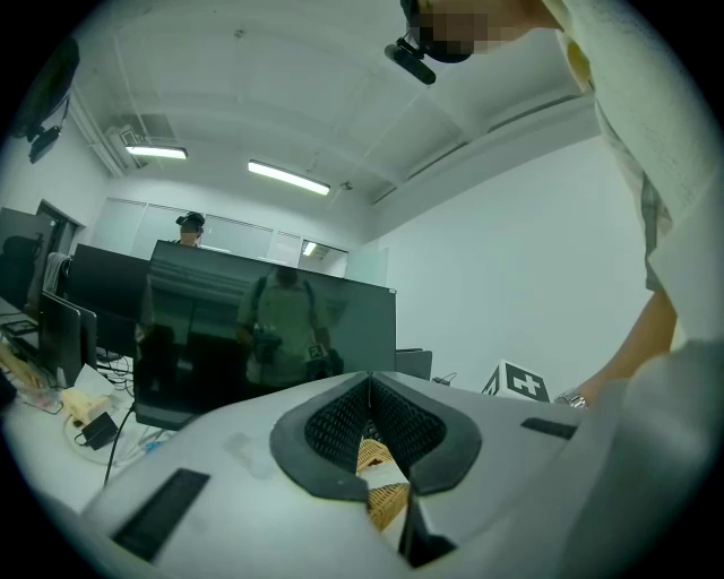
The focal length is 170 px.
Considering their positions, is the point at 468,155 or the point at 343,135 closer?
the point at 468,155

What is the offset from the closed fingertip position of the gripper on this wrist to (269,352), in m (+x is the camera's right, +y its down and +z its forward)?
(-0.194, 0.073, 0.190)

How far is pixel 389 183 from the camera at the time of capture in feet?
9.881

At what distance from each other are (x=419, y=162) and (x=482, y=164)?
45.23 inches

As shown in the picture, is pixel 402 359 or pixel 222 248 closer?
pixel 402 359

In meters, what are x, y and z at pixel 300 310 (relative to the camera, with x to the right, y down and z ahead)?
(-0.137, 0.048, 0.352)

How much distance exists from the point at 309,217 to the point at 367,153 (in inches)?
60.97

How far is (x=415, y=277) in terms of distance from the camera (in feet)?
6.793

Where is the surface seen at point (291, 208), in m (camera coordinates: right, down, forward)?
(-1.292, -1.414, 2.733)

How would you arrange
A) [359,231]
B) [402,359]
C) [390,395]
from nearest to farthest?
1. [390,395]
2. [402,359]
3. [359,231]

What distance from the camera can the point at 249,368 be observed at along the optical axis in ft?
0.893

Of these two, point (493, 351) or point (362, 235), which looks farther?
point (362, 235)

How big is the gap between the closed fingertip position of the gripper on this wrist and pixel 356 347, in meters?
0.310

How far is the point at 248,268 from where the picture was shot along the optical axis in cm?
30.9

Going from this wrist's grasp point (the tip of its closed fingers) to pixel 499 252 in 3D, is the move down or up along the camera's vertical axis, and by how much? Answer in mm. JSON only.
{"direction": "up", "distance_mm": 372}

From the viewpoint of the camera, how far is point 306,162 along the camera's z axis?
249.0 centimetres

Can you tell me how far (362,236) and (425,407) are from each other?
11.565 ft

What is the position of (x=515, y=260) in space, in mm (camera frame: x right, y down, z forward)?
(1276, -233, 1157)

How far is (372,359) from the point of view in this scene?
16.57 inches

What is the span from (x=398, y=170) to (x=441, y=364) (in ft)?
10.144

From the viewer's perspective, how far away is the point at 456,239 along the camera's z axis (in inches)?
66.48

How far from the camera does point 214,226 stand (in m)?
2.094

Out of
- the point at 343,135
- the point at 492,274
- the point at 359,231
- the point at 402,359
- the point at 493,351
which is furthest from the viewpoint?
the point at 359,231

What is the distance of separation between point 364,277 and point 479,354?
2.007 m

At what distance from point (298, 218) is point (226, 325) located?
298.5 cm

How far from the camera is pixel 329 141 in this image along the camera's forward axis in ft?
6.643

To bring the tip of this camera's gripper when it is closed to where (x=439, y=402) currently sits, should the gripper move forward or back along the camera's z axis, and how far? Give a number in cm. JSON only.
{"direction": "back", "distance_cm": 4.7}
